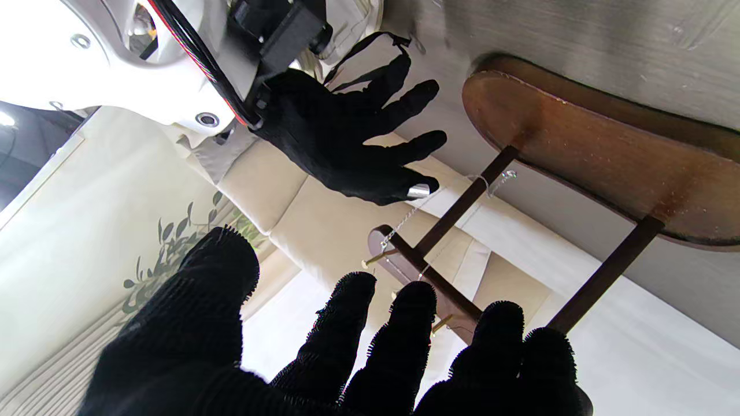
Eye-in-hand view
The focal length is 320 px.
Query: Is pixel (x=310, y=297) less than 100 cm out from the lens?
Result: Yes.
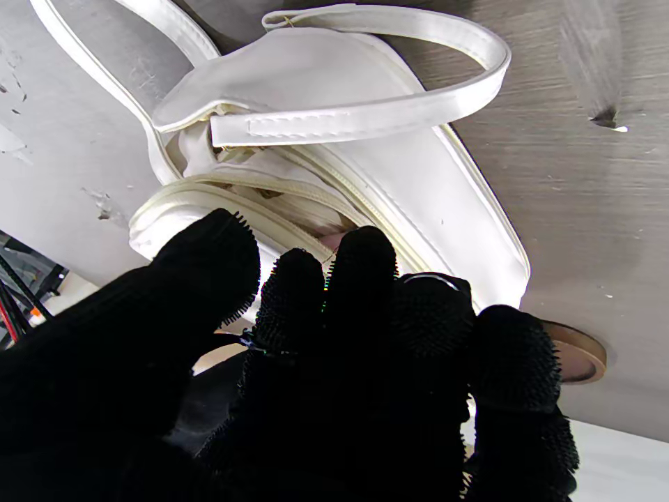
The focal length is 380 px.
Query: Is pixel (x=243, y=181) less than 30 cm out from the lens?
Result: Yes.
